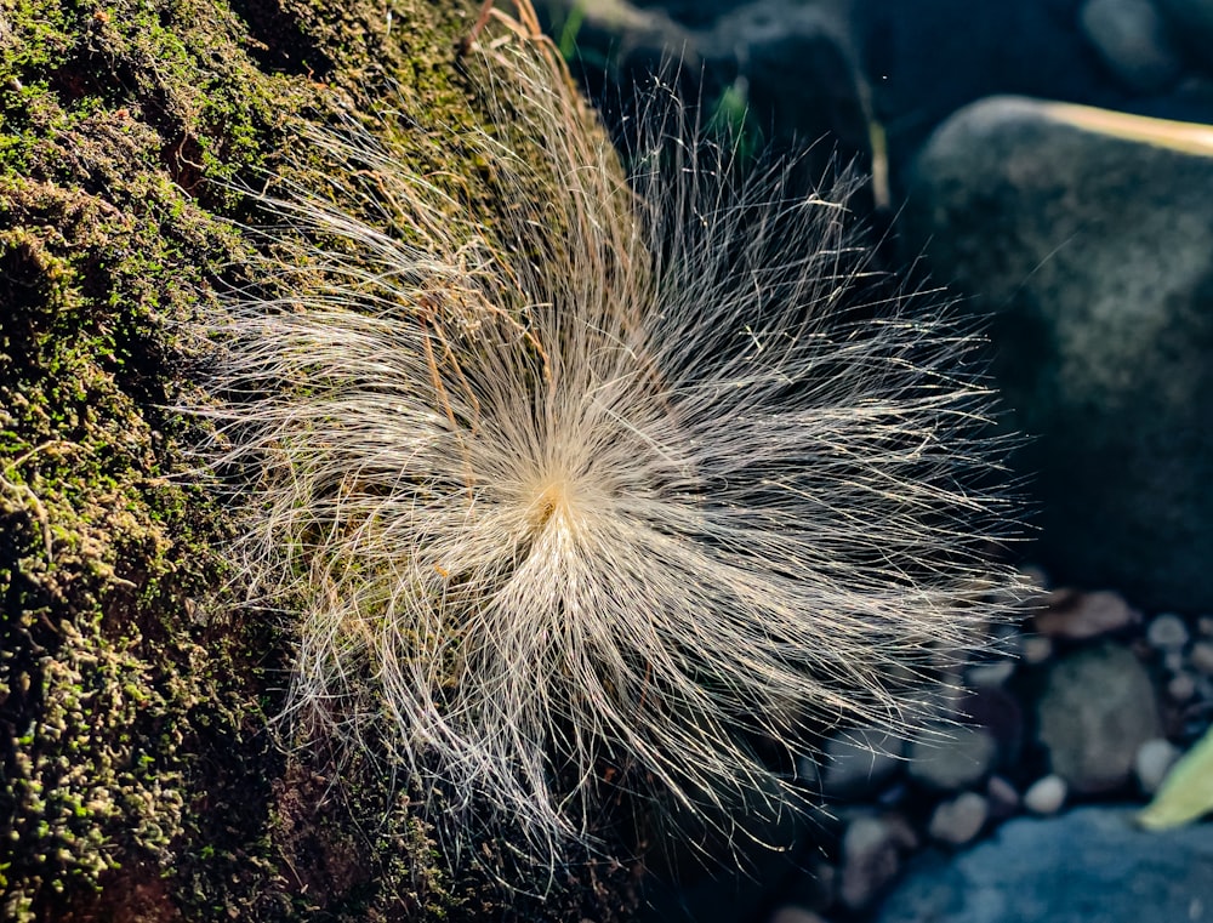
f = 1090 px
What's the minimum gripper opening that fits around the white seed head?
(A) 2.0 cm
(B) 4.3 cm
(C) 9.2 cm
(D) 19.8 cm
C
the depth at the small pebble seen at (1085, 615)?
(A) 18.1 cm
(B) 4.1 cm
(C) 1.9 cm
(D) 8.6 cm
A
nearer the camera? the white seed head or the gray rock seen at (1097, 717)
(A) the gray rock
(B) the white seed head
B
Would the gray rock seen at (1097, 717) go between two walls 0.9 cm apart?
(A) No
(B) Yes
A
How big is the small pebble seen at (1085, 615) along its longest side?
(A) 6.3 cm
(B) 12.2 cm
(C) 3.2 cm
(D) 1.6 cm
D
